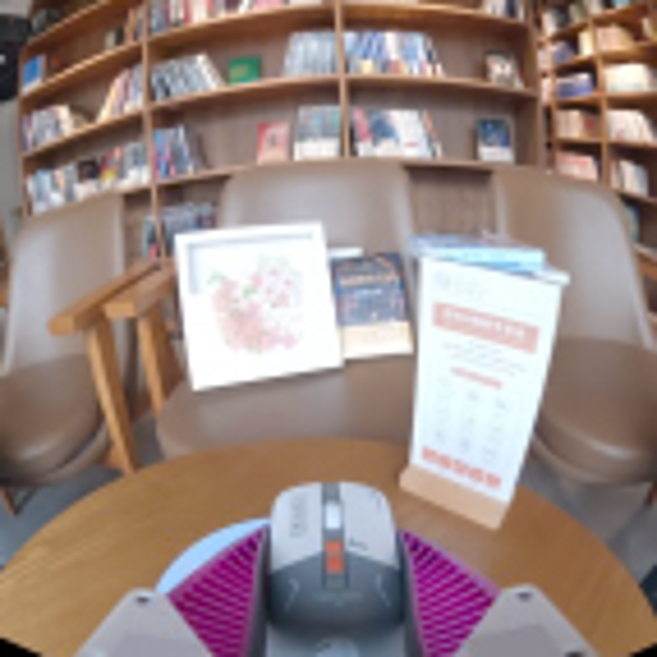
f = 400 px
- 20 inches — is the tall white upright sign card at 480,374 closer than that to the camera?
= Yes
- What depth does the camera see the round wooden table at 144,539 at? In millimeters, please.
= 301
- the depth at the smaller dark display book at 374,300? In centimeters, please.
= 81.8
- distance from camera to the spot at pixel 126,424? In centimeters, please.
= 73.3
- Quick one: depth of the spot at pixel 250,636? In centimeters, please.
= 7.6
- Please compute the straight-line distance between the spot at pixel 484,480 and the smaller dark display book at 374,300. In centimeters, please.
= 54.2
